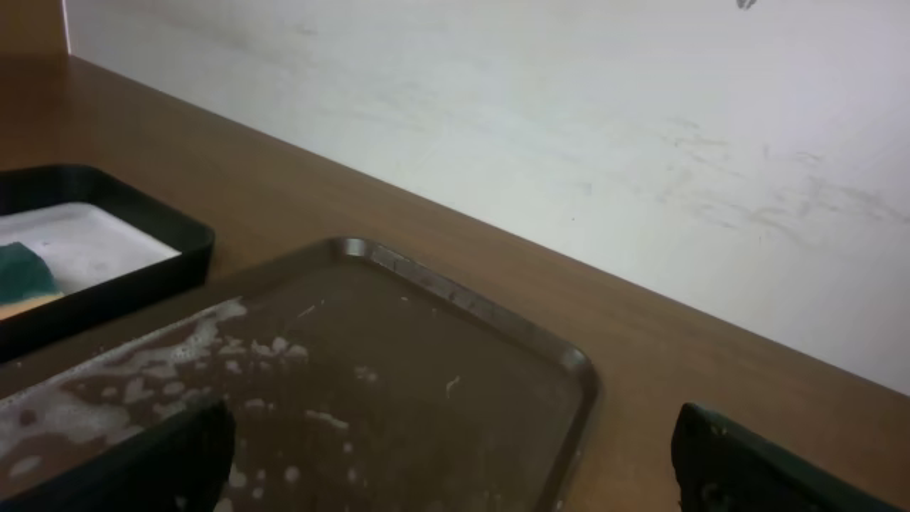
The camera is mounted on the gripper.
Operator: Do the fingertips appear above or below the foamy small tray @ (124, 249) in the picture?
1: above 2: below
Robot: 2
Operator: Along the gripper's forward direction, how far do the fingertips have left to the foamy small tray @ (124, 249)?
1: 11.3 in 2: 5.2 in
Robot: 1
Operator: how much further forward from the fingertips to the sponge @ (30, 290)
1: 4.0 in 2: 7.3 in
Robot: 2
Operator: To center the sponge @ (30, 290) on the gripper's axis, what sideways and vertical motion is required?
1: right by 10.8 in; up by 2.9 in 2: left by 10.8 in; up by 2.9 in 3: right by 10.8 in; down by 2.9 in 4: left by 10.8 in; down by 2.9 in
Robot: 4
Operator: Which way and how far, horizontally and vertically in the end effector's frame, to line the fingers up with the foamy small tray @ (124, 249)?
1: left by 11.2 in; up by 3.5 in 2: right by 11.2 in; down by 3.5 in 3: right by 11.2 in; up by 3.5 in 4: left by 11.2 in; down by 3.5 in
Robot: 4
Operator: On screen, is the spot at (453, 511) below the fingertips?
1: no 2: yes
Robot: 2
